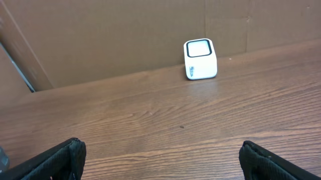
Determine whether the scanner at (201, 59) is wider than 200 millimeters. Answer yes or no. No
